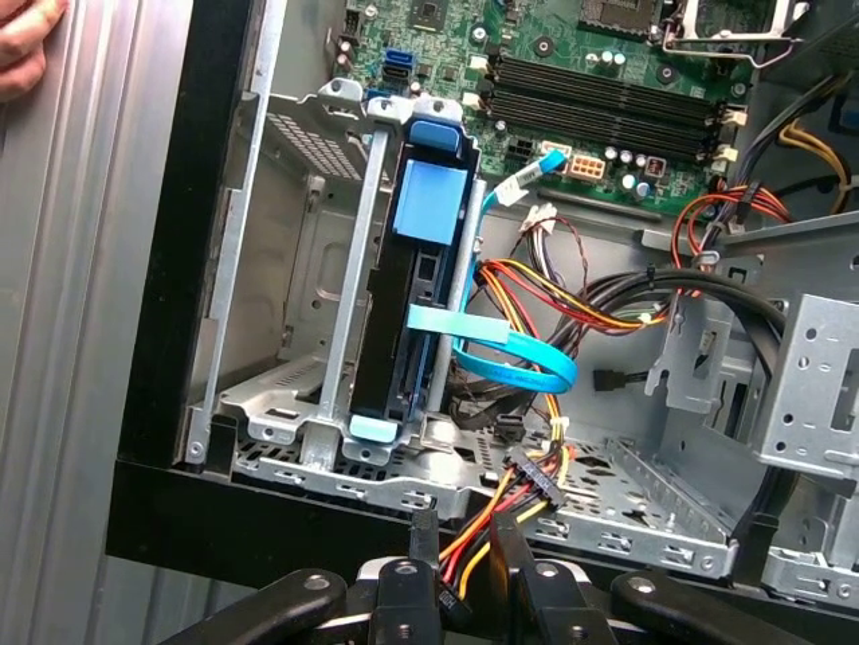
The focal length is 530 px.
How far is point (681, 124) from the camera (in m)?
0.31
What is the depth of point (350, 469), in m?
0.21
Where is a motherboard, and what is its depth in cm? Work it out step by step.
Location: (573, 77)
Endpoints: (337, 56), (734, 118)
Span in pixels = √((734 − 337)² + (118 − 56)²) = 402 px
Physical span ≈ 22.9 cm
Distance from the camera = focal length × physical span / span in pixels = 530 × 22.9 / 402 = 30.2 cm
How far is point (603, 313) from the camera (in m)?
0.27
